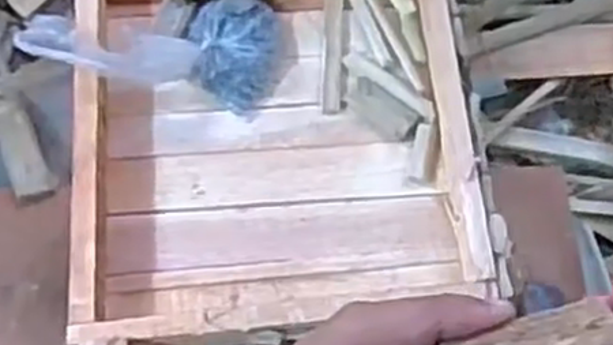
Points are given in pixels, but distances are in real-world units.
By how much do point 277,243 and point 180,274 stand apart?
58 millimetres

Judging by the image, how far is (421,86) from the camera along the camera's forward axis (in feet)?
1.98

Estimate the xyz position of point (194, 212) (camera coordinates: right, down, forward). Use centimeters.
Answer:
(-6.7, 2.4, 57.9)

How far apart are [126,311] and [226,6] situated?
206 millimetres

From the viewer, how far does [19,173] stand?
83.9 centimetres

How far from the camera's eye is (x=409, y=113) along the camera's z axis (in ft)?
1.95

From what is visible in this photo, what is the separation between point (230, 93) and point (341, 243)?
0.12 metres

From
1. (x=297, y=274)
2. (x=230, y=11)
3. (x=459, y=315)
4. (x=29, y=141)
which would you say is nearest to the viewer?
(x=459, y=315)

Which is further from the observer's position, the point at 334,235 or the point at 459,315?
the point at 334,235

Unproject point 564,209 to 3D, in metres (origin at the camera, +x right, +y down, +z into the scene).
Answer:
(0.222, 0.032, 0.802)

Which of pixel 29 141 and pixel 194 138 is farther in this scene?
pixel 29 141

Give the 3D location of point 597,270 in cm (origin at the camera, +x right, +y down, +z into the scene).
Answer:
(25.0, 8.5, 80.2)

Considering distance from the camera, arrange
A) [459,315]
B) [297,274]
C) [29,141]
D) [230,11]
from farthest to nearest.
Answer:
[29,141] > [230,11] > [297,274] > [459,315]

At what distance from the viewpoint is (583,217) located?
2.820ft

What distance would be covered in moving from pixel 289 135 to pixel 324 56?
0.06 meters

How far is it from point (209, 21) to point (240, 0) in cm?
2.6

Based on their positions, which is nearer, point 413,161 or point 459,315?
point 459,315

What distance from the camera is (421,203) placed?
57.1 centimetres

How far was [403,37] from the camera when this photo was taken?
0.63 meters

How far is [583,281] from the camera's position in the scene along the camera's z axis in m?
0.78

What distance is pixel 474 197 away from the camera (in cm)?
55.2

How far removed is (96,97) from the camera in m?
0.58

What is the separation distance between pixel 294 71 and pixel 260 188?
85mm
